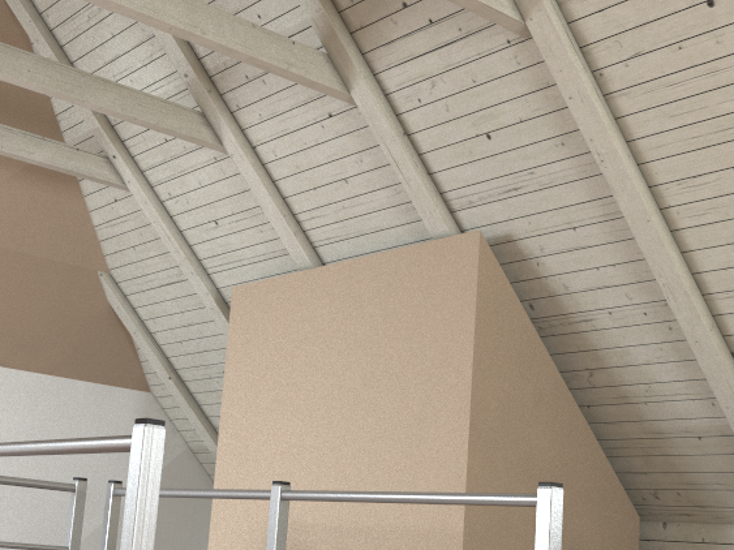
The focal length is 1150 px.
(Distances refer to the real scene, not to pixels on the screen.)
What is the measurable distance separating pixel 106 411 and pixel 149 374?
0.77 ft

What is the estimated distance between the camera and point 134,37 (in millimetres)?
3545

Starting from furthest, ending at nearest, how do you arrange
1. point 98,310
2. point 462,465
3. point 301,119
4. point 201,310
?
1. point 98,310
2. point 201,310
3. point 301,119
4. point 462,465

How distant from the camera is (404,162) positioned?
3.11 m

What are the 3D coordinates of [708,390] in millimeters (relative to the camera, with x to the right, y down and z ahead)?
(870, 298, 2999)

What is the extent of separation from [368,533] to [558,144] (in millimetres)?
1157

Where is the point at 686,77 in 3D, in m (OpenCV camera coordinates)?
(0.68, -0.42, 2.53)

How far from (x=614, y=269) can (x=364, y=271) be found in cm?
76

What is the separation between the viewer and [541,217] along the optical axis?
2995mm

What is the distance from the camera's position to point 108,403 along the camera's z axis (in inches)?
186

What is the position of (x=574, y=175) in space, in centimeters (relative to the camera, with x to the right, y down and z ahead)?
(50, -24, 286)

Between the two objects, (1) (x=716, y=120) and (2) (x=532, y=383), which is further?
(2) (x=532, y=383)

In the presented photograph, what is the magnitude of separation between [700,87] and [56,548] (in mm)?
1992

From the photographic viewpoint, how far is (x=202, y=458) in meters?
4.92

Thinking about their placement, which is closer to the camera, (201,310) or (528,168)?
(528,168)

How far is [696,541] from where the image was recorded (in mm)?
3294

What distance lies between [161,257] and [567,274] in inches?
67.3

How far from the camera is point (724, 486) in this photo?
316cm

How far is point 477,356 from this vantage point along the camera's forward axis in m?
2.99

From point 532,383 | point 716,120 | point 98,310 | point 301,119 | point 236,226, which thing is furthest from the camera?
point 98,310

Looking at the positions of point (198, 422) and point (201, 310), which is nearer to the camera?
point (201, 310)

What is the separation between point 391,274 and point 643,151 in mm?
853

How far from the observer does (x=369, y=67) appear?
3048 millimetres
